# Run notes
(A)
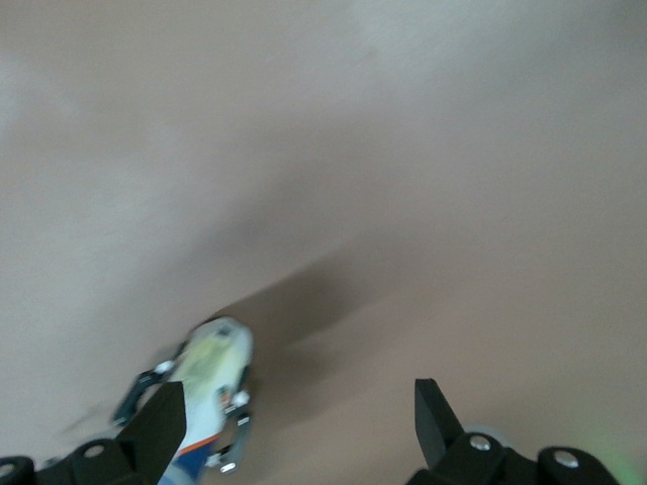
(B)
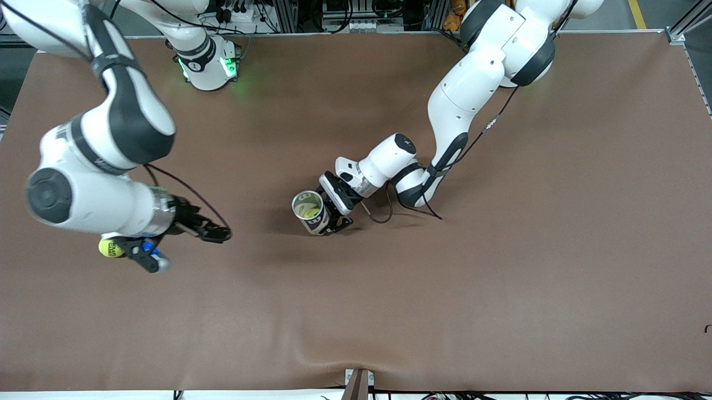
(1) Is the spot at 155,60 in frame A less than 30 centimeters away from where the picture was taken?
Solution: Nope
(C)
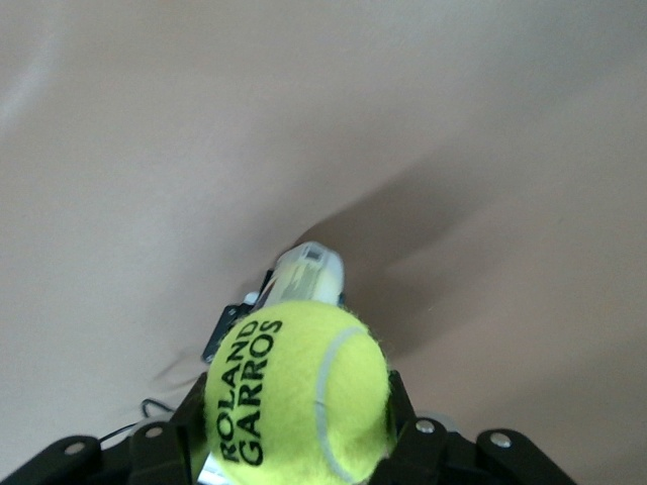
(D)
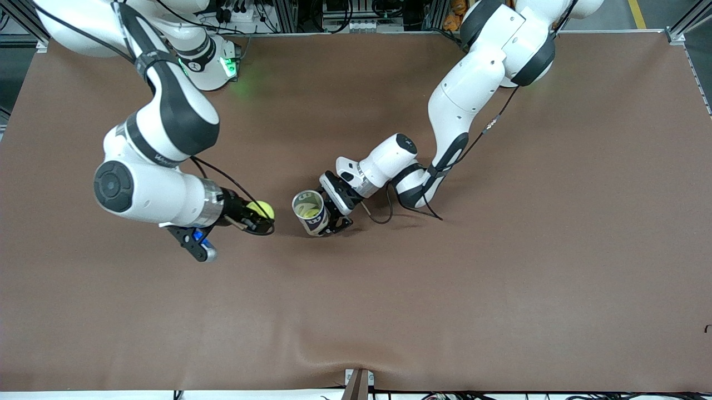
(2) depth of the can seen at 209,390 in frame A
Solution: 36.3 centimeters
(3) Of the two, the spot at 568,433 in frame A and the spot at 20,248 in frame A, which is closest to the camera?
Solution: The spot at 20,248 in frame A
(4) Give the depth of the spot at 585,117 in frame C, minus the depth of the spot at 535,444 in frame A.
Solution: -19.1 centimeters
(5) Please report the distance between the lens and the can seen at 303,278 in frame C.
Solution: 35.1 centimeters
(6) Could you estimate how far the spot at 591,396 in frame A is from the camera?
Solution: 49.8 centimeters
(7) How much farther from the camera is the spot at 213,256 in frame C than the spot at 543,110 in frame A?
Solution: 6.7 centimeters
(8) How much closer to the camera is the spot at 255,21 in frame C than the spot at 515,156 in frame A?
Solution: 5.5 centimeters
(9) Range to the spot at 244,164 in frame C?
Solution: 39.0 centimeters
